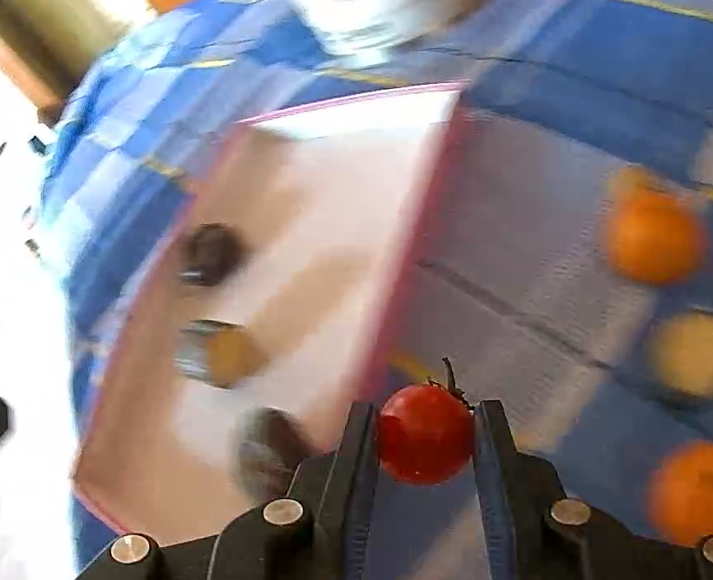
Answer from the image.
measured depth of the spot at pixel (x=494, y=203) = 0.26 m.
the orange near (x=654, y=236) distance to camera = 0.18 m.
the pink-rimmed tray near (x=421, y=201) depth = 0.25 m.
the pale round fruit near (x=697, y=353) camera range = 0.16 m.
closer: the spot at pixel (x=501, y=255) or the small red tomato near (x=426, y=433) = The small red tomato near (x=426, y=433).
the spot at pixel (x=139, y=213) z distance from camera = 0.43 m.
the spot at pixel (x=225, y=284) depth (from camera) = 0.33 m.
